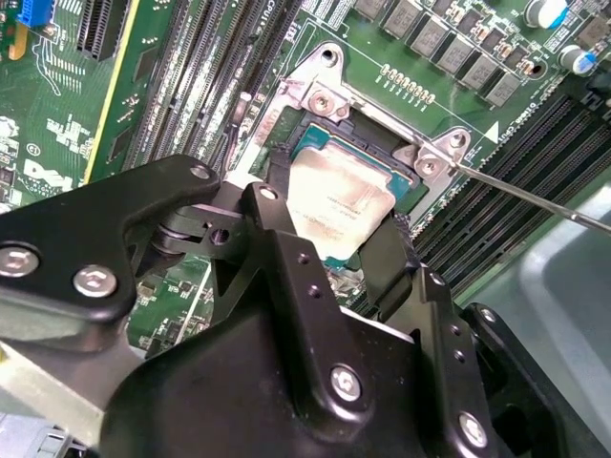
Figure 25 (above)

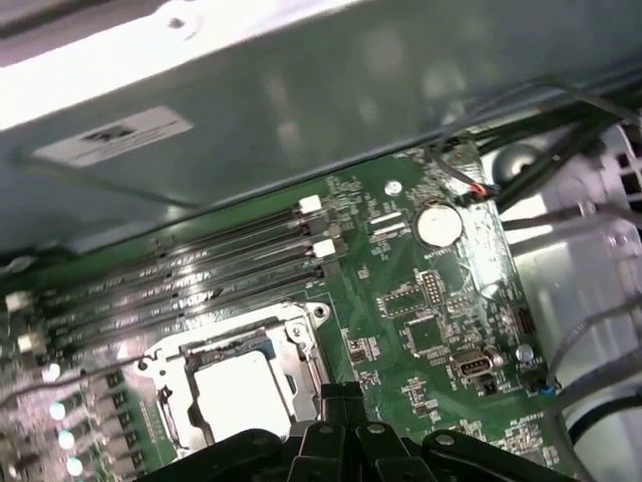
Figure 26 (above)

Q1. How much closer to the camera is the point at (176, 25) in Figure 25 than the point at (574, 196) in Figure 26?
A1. 8.5 centimetres

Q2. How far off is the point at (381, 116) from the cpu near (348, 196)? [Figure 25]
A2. 3.1 centimetres

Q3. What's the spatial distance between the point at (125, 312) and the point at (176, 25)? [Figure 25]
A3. 9.6 centimetres

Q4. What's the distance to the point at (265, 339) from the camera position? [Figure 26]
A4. 19.1 centimetres

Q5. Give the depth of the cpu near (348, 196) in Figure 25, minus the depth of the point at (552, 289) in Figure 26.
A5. -5.9 centimetres

